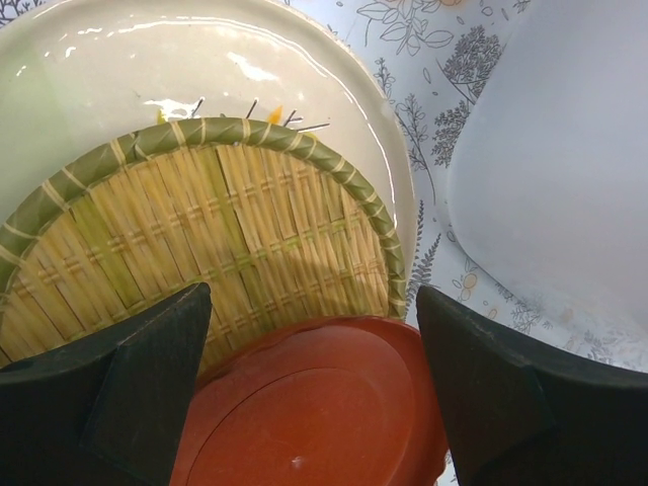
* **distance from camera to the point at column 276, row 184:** 16cm
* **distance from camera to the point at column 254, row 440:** 18cm
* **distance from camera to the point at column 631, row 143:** 15cm
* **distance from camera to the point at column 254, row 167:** 15cm
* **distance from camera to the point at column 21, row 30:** 12cm
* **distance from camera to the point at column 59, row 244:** 13cm
